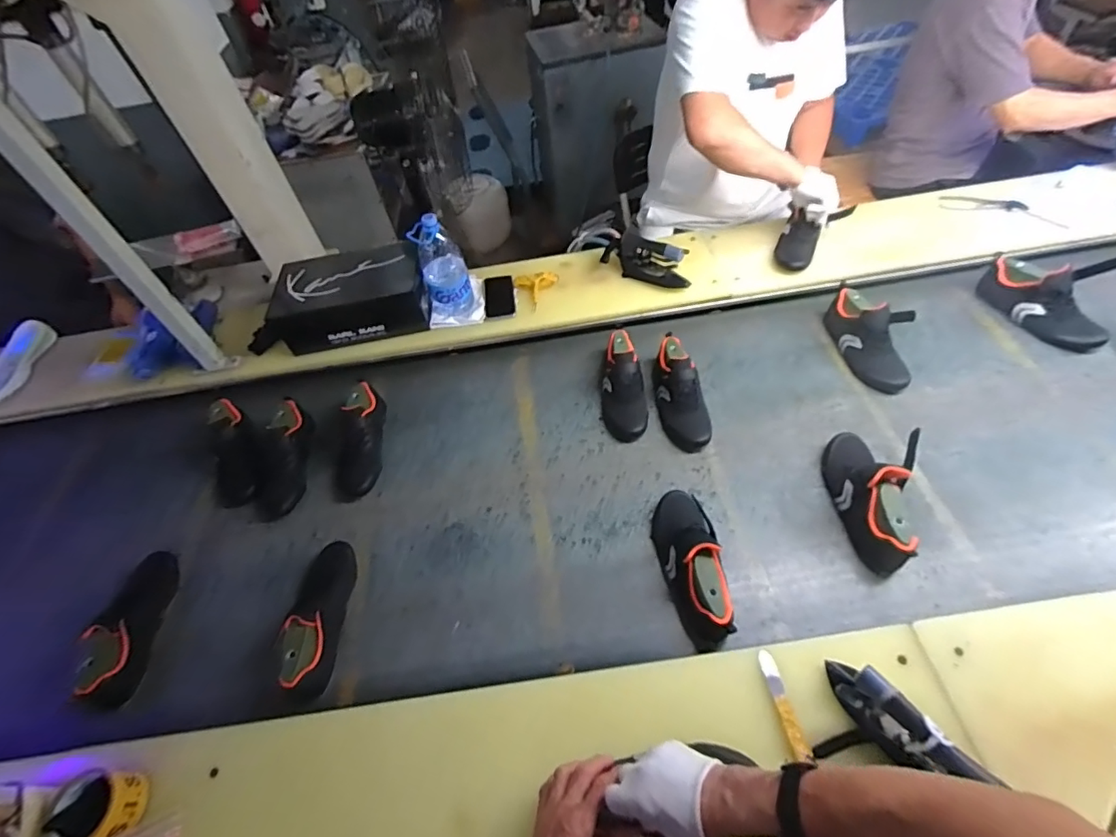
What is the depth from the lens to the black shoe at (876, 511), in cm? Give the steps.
Edge pixels: (918, 428), (880, 576)
True size parallel to the image plane ≈ 26.2 cm
Size in pixels = √((918 − 880)² + (576 − 428)²) = 153 px
Focal length ≈ 520 px
Depth = focal length × true size / size in pixels = 520 × 26.2 / 153 = 89.0 cm
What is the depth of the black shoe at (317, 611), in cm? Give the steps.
Edge pixels: (335, 541), (295, 700)
True size parallel to the image plane ≈ 27.3 cm
Size in pixels = √((335 − 295)² + (700 − 541)²) = 164 px
Depth = focal length × true size / size in pixels = 520 × 27.3 / 164 = 86.6 cm
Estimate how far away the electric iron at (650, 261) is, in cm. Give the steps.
Edge pixels: (607, 246), (690, 284)
True size parallel to the image plane ≈ 22.1 cm
Size in pixels = √((690 − 607)² + (284 − 246)²) = 91 px
Depth = focal length × true size / size in pixels = 520 × 22.1 / 91 = 126.3 cm
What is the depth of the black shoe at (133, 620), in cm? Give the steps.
Edge pixels: (154, 551), (92, 708)
True size parallel to the image plane ≈ 28.9 cm
Size in pixels = √((154 − 92)² + (708 − 551)²) = 169 px
Depth = focal length × true size / size in pixels = 520 × 28.9 / 169 = 88.9 cm
